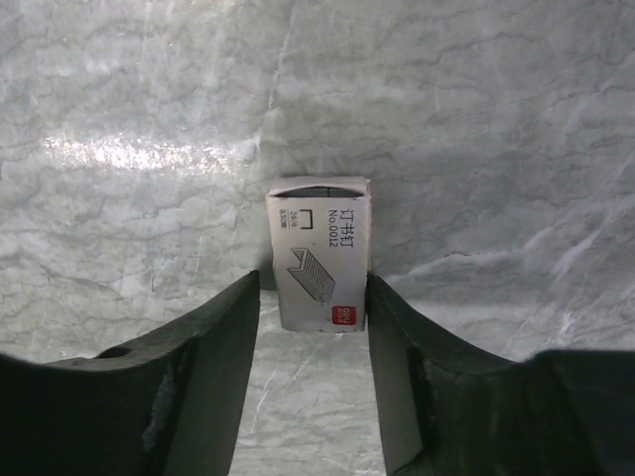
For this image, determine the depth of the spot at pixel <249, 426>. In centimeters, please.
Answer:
20.1 cm
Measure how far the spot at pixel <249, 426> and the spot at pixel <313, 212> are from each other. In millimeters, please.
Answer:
136 mm
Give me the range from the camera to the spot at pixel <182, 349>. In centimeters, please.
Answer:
7.9 cm
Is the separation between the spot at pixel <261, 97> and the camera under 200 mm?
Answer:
yes
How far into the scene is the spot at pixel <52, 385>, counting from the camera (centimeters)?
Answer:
4.3 cm
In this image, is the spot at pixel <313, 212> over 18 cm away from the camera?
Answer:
no
